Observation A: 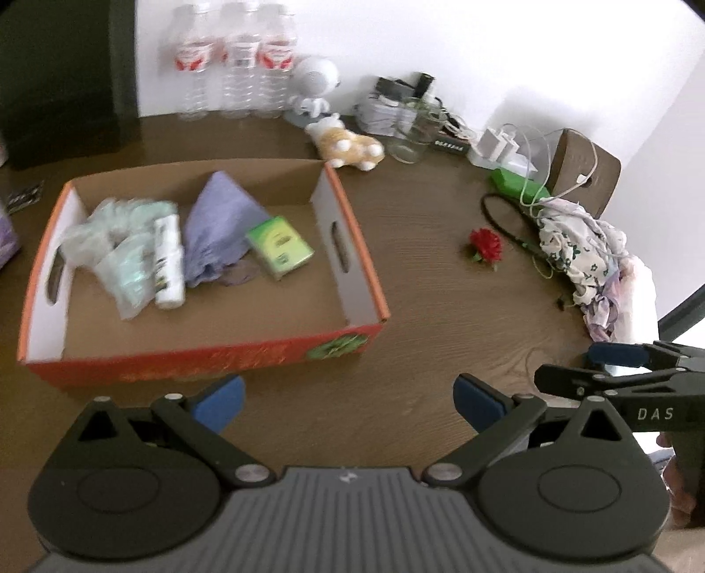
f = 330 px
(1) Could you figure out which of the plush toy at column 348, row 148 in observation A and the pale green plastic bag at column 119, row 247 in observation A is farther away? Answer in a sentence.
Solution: Out of the plush toy at column 348, row 148 in observation A and the pale green plastic bag at column 119, row 247 in observation A, the one further from the camera is the plush toy.
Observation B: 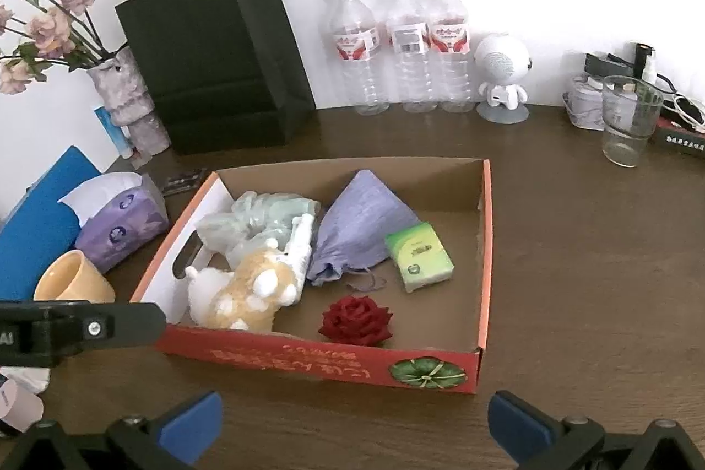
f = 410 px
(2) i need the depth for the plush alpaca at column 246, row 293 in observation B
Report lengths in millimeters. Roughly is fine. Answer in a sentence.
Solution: In camera coordinates, the plush alpaca at column 246, row 293 in observation B has a depth of 351 mm.
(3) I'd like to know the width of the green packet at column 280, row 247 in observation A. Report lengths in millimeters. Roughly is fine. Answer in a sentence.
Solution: The true width of the green packet at column 280, row 247 in observation A is 54 mm.
